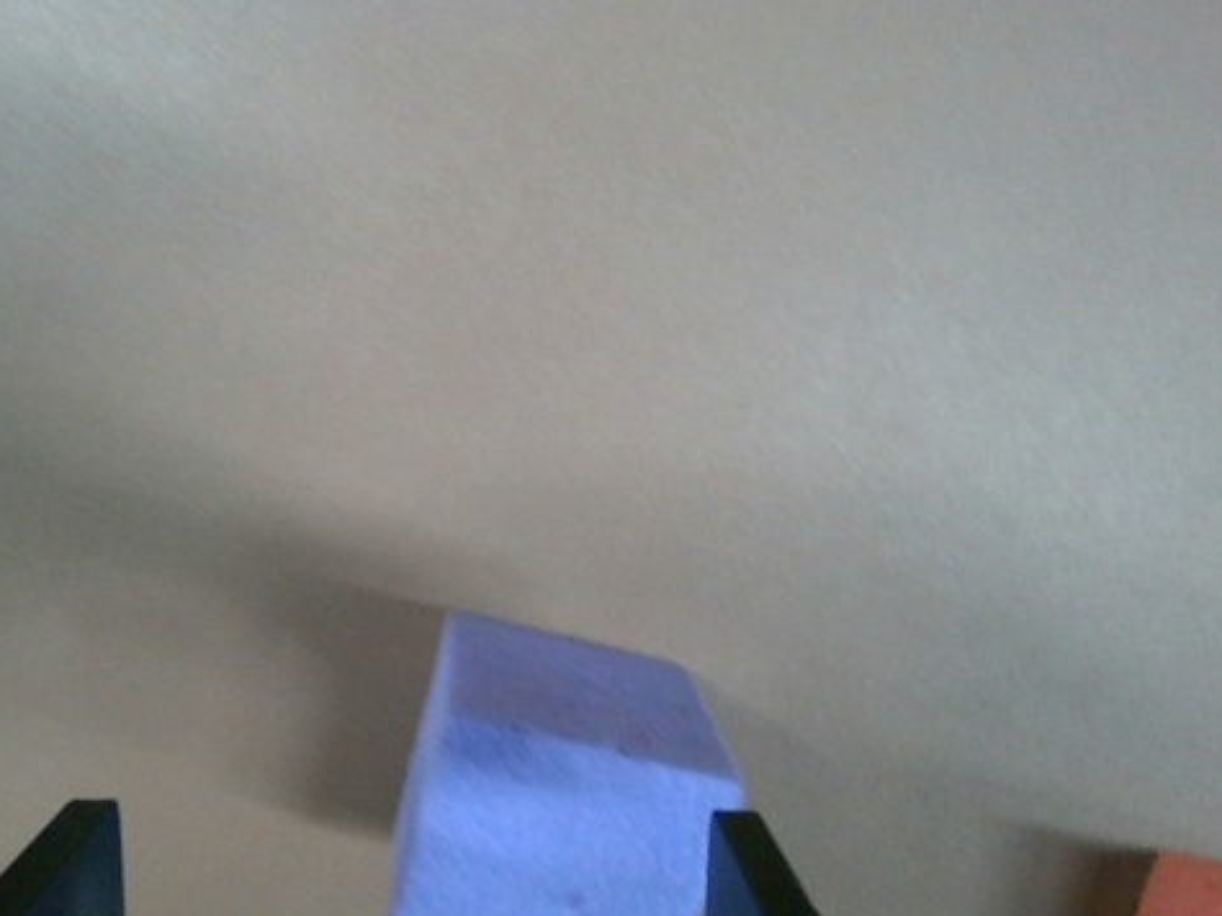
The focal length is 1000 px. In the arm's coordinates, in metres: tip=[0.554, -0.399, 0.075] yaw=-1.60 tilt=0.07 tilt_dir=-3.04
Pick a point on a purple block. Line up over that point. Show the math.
Purple block: pixel (569, 775)
Going straight down, the gripper lands at: (422, 803)
Offset right in the picture ~ 0.027 m
Offset up in the picture ~ 0.005 m
Picture right, in the arm's axes = (cos(yaw), sin(yaw)) = (cos(-1.60), sin(-1.60)) = (-0.029, -1.000)
Picture up, in the arm's axes = (-sin(yaw), cos(yaw)) = (1.000, -0.029)
Move = offset right * picture right + offset up * picture up = 0.027 * (-0.029, -1.000) + 0.005 * (1.000, -0.029) = (0.004, -0.027) m
Goal = tip + move = (0.554, -0.399) + (0.004, -0.027) = (0.558, -0.426) m
Length of the move = sqrt(0.004**2 + (-0.027)**2) = 0.027 m
Lined up already (within 0.02 m)? 0.027 >= 0.02, so no
